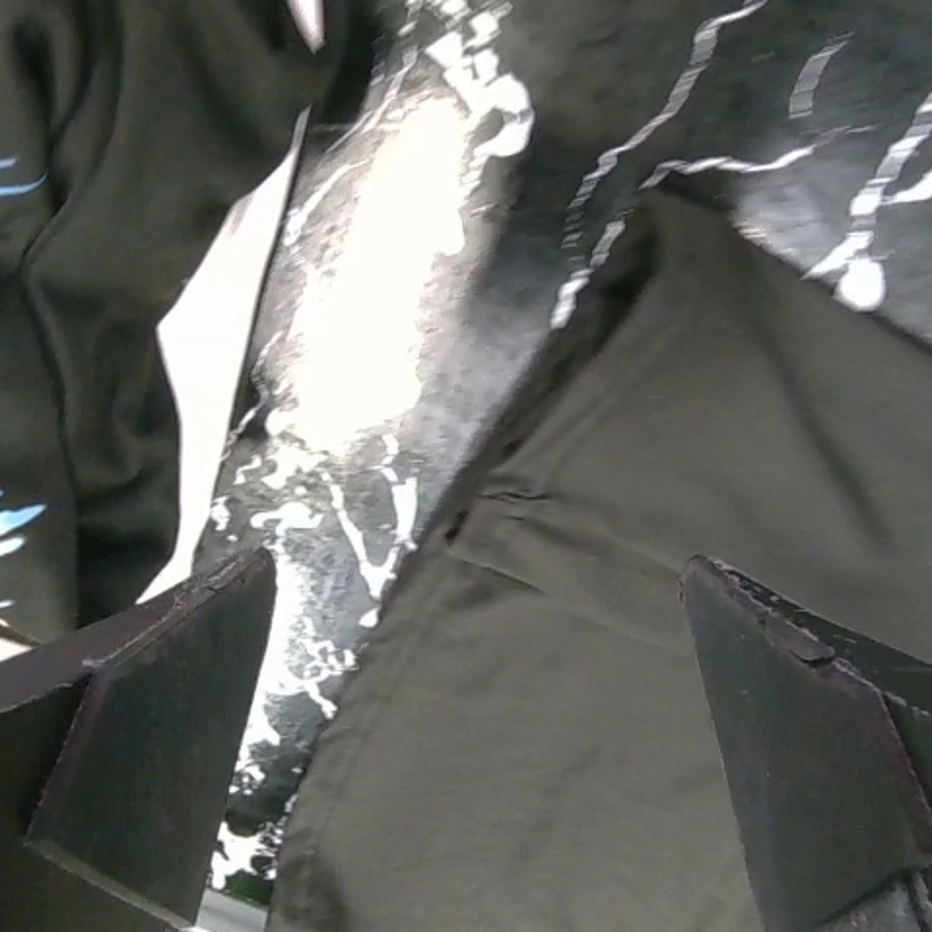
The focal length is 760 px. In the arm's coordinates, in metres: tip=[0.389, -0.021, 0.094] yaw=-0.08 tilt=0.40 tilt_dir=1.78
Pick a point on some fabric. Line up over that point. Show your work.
Fabric: pixel (517, 767)
Going straight down, the gripper lands at: (517, 409)
Offset right in the picture: about 0.005 m
Offset up in the picture: about -0.151 m
Picture right, in the arm's axes = (cos(yaw), sin(yaw)) = (cos(-0.08), sin(-0.08)) = (0.997, -0.080)
Picture up, in the arm's axes = (-sin(yaw), cos(yaw)) = (0.080, 0.997)
Move = offset right * picture right + offset up * picture up = 0.005 * (0.997, -0.080) + (-0.151) * (0.080, 0.997) = (-0.007, -0.151) m
Goal = tip + move = (0.389, -0.021) + (-0.007, -0.151) = (0.382, -0.172) m
Length of the move = sqrt((-0.007)^2 + (-0.151)^2) = 0.151 m
Lined up to begin with (within 0.02 m)? 0.151 >= 0.02, so no
